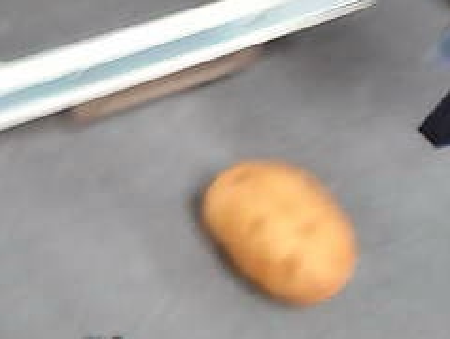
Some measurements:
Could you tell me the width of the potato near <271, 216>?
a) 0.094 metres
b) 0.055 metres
a) 0.094 metres
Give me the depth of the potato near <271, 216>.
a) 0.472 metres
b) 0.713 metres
a) 0.472 metres
